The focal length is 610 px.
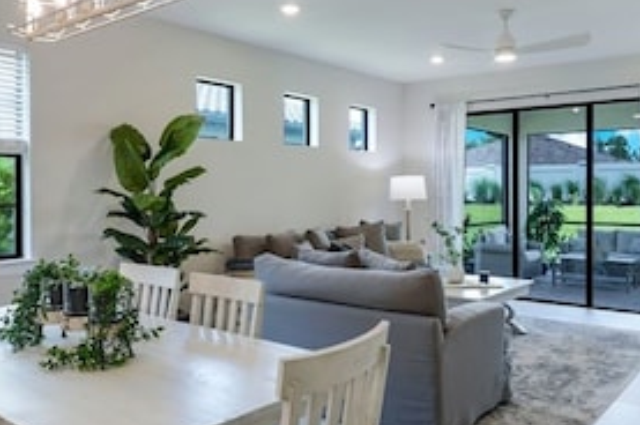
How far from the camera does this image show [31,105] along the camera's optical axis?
13.8ft

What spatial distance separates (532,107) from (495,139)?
0.65m

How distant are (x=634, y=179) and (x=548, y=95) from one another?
1.29 metres

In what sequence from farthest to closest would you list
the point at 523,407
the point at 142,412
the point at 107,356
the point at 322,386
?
the point at 523,407
the point at 107,356
the point at 142,412
the point at 322,386

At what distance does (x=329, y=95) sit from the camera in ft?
22.8

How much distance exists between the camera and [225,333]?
2532 mm

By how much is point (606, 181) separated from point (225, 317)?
549cm

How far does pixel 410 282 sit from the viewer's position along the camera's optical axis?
10.7ft

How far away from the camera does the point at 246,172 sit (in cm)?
593

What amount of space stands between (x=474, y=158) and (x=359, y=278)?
15.8ft

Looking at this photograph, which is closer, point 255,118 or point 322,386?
point 322,386

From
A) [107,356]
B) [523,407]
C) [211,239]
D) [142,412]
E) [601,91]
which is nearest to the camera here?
[142,412]

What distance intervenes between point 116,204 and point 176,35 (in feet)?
5.13

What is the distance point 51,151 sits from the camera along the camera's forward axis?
4.34 metres

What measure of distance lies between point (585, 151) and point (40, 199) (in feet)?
18.5

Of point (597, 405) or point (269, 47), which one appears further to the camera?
point (269, 47)

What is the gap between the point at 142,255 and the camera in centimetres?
461

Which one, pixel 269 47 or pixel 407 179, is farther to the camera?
pixel 407 179

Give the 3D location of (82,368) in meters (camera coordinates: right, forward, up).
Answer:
(-0.81, 2.09, -0.53)

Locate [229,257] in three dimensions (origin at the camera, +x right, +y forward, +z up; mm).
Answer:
(-849, 5713, -410)

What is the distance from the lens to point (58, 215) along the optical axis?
442cm

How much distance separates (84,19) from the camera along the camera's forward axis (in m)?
2.28

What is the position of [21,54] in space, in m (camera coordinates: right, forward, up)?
(-2.08, 4.18, 1.11)
